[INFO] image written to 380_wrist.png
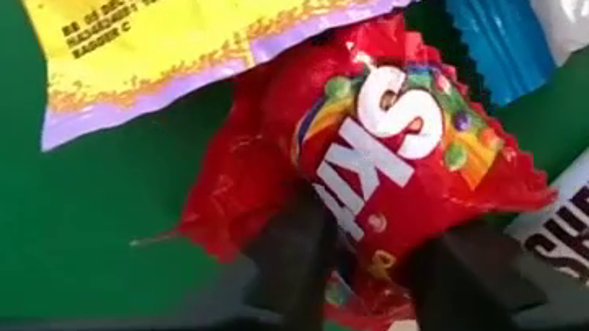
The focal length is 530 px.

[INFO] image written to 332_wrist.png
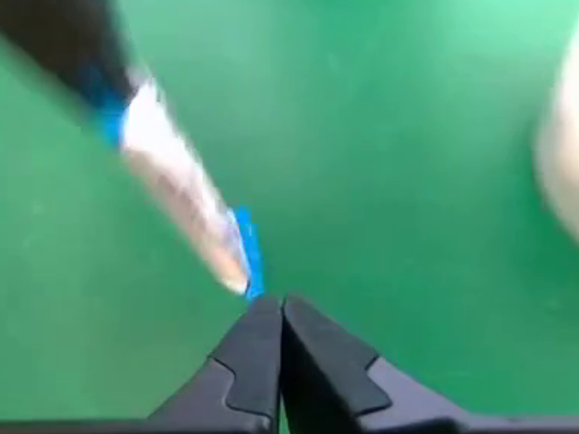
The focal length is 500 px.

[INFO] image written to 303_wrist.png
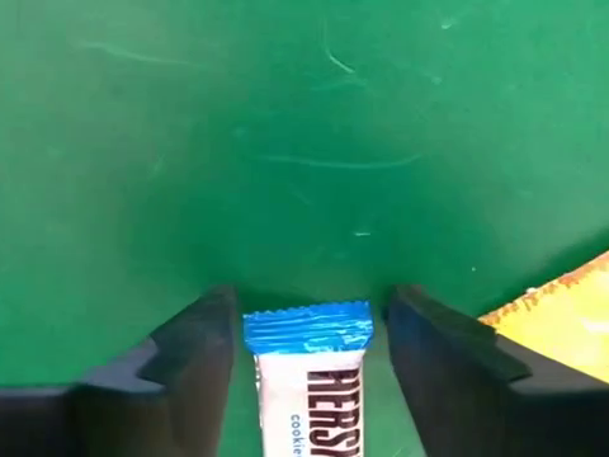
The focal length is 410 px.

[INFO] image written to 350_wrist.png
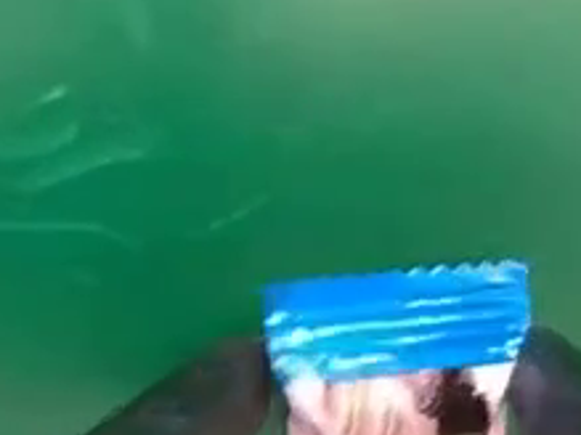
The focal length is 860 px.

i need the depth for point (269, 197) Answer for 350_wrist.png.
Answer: 9.8 centimetres
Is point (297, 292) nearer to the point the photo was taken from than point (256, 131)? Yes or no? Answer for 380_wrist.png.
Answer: yes
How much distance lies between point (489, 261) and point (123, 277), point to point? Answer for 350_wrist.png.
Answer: 4.4 centimetres
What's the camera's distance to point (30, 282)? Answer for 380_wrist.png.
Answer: 13.5 centimetres
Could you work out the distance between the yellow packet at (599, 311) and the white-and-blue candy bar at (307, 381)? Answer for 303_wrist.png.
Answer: 7.0 centimetres
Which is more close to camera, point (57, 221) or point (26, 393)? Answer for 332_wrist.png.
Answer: point (26, 393)
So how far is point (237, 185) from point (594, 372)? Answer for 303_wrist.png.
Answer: 9.7 centimetres
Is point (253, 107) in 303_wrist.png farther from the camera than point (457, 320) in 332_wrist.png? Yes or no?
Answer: no
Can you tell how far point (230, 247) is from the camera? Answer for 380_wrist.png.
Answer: 10.1 centimetres
